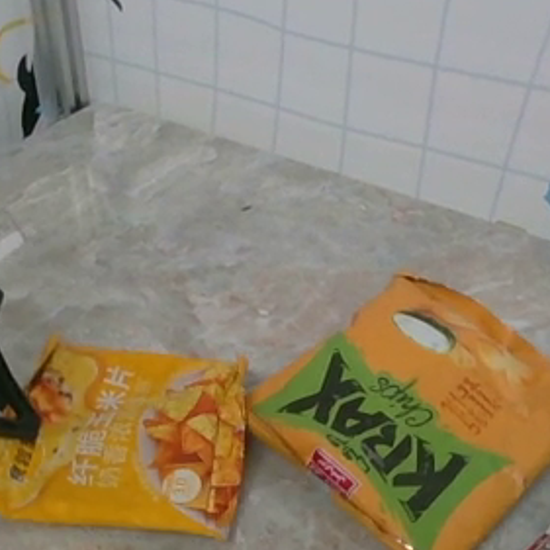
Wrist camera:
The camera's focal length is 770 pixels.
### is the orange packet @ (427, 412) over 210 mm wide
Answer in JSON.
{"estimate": false}

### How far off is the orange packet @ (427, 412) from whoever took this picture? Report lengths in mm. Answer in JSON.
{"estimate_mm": 432}

